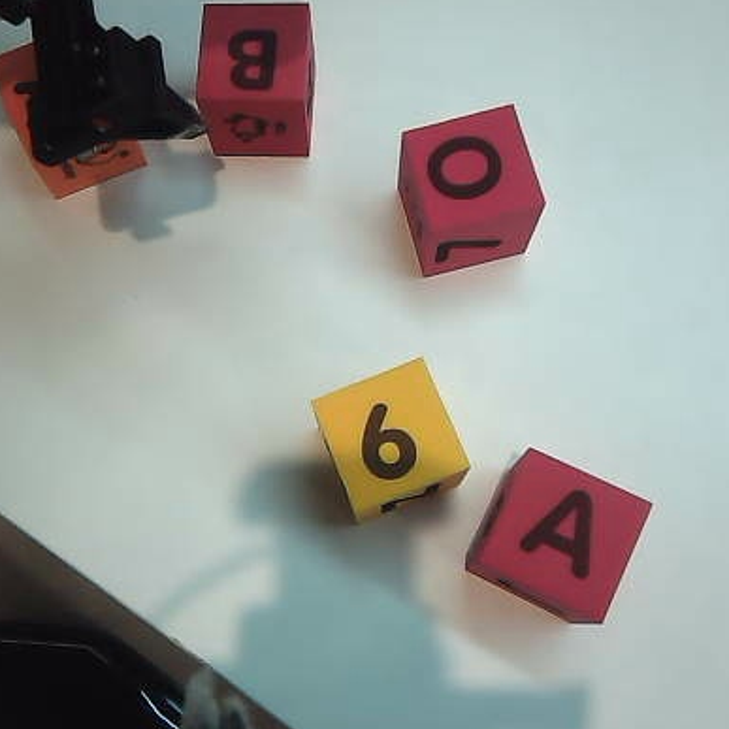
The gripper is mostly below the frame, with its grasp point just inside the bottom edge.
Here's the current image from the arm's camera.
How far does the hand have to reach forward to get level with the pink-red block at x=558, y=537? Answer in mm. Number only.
193
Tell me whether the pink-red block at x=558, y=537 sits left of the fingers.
No.
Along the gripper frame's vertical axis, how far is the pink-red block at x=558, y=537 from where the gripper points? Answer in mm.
down 138
